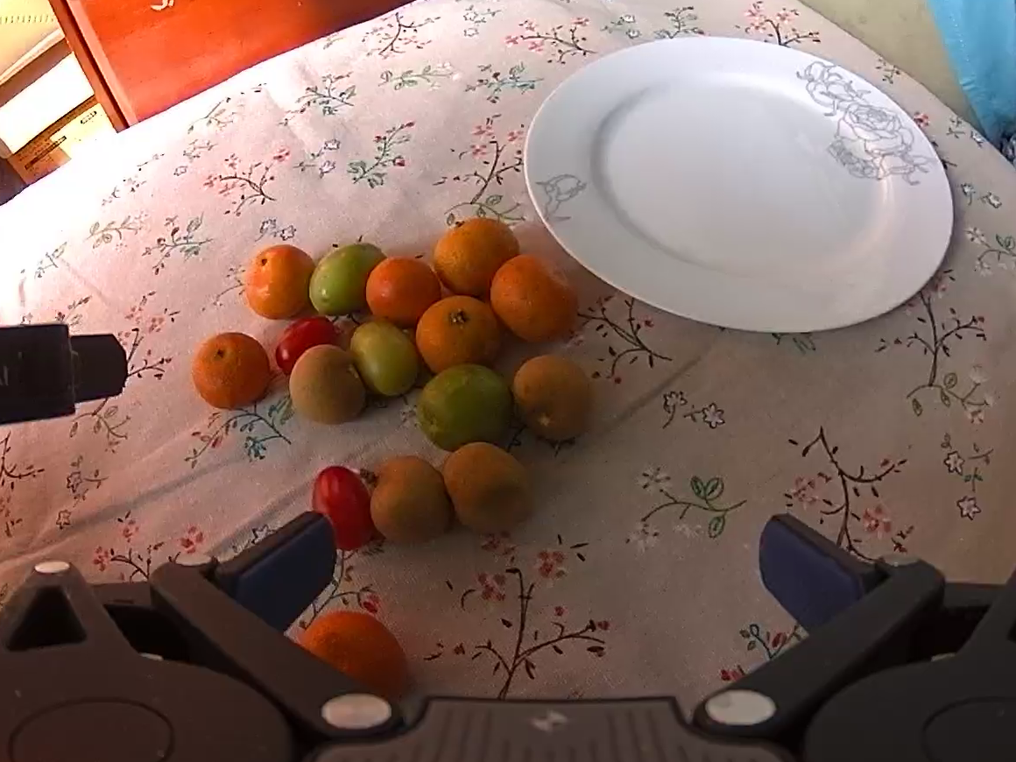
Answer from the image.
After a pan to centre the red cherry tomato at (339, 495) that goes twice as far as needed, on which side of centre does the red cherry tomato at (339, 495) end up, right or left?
right
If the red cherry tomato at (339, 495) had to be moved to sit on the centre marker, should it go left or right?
right
